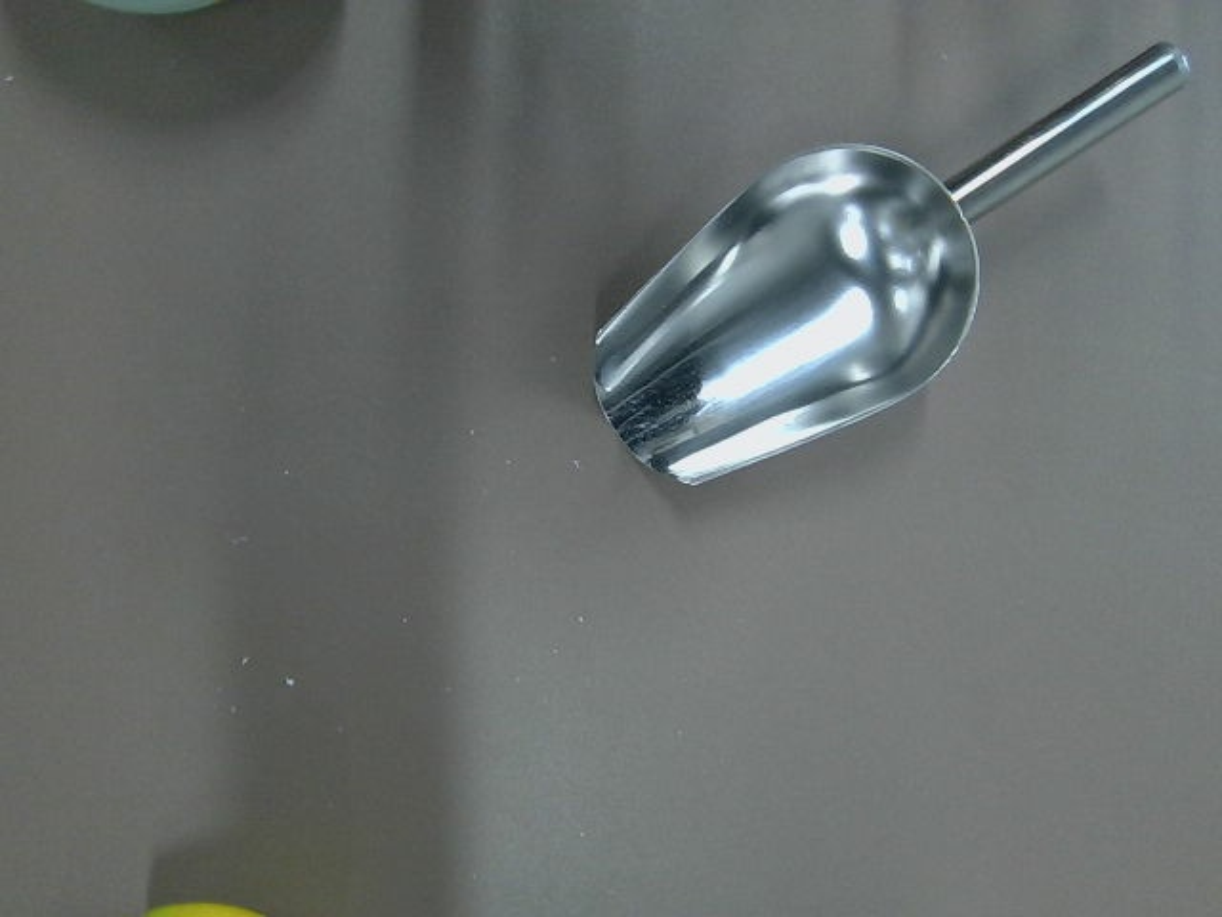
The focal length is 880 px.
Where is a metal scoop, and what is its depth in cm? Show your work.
Pixel: (795, 316)
Edge pixels: (822, 149), (967, 329)
Apparent size = sqrt((967 - 822)**2 + (329 - 149)**2) = 231 px
Physical size ~ 8.4 cm
Depth = focal length * physical size / apparent size = 880 * 8.4 / 231 = 32.0 cm
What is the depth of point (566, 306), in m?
0.353
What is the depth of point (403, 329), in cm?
35.0
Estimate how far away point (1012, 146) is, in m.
0.318
